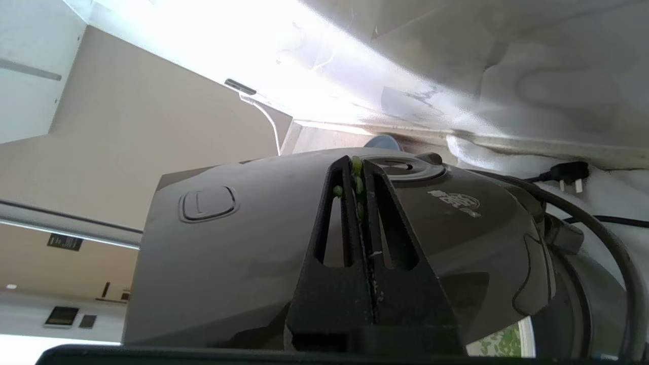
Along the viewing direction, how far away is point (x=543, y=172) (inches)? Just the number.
13.5
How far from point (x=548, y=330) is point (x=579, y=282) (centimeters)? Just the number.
4.2
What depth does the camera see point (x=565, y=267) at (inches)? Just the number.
9.4
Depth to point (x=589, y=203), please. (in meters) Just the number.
0.302
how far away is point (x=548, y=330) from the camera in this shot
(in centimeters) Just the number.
23.6
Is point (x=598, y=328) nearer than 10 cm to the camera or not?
No.
